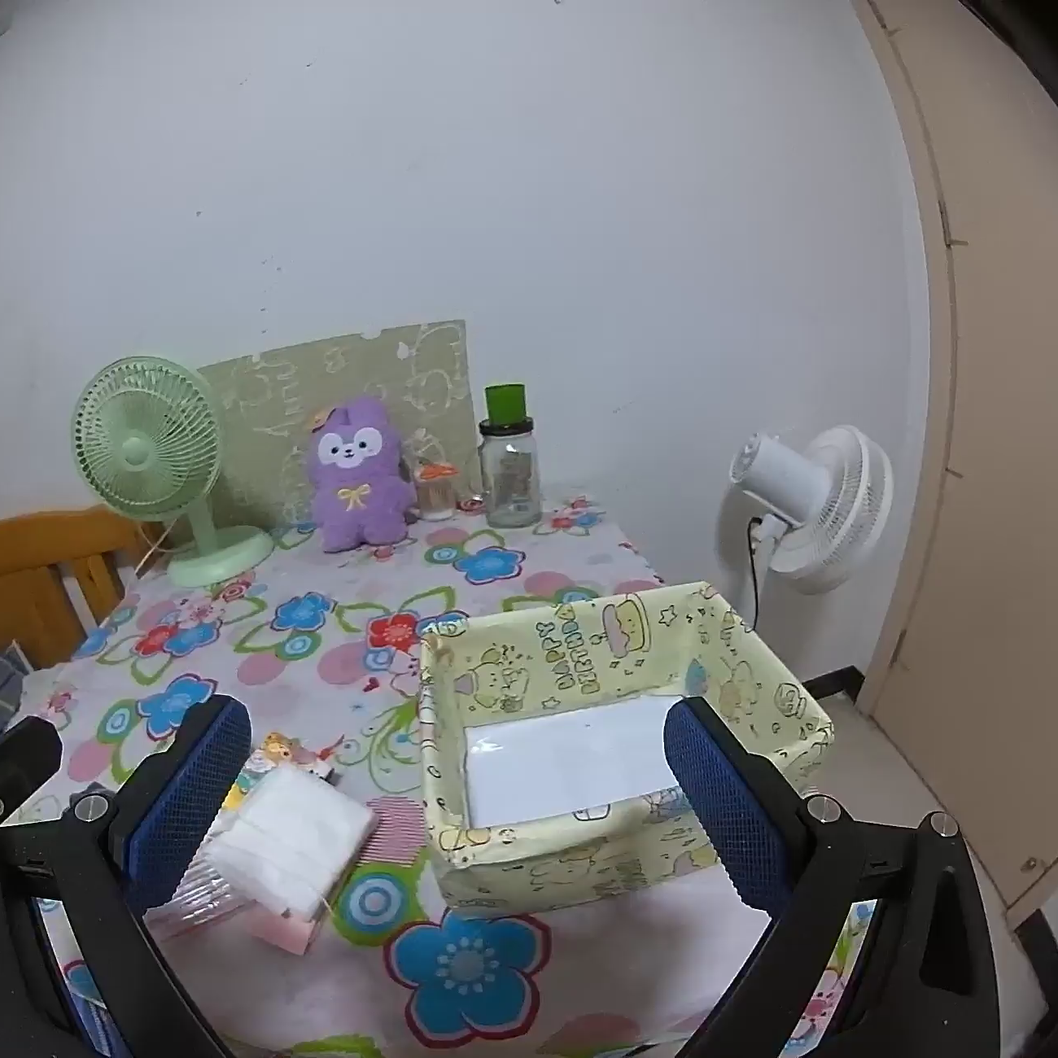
<question>From which side of the photo should a sideways-moving cover start so that the fluffy purple plush toy stays visible longer than the white floor fan, right or left?</question>
<answer>Right.</answer>
<question>If the goal is to get the wooden headboard at 45,548 nearer the photo's vertical midline, should I tap its left or right side?</question>
<answer>Left.</answer>
<question>Is it wrong to say that the fluffy purple plush toy sits left of the white floor fan from the camera's point of view?</question>
<answer>No.</answer>
<question>Which half of the picture (right or left) would you mask so that the part of the wooden headboard at 45,548 disappears?</question>
<answer>Left.</answer>
